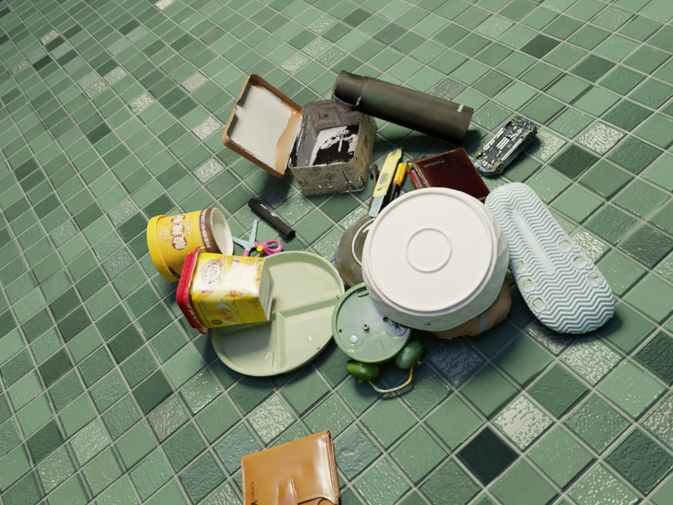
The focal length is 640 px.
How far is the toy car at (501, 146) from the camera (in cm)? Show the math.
Edge pixels: (530, 120), (479, 173)
Actual size across the line of sight ≈ 12.3 cm
Apparent size = √((530 - 479)² + (173 - 120)²) = 74 px
Distance from the camera = focal length × actual size / apparent size = 640 × 12.3 / 74 = 106.4 cm
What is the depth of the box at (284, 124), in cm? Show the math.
Edge pixels: (230, 115), (368, 170)
Actual size across the line of sight ≈ 27.4 cm
Apparent size = √((368 - 230)² + (170 - 115)²) = 149 px
Distance from the camera = focal length × actual size / apparent size = 640 × 27.4 / 149 = 117.7 cm
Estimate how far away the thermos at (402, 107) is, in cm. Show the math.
Edge pixels: (335, 82), (468, 128)
Actual size across the line of sight ≈ 24.5 cm
Apparent size = √((468 - 335)² + (128 - 82)²) = 141 px
Distance from the camera = focal length × actual size / apparent size = 640 × 24.5 / 141 = 111.2 cm
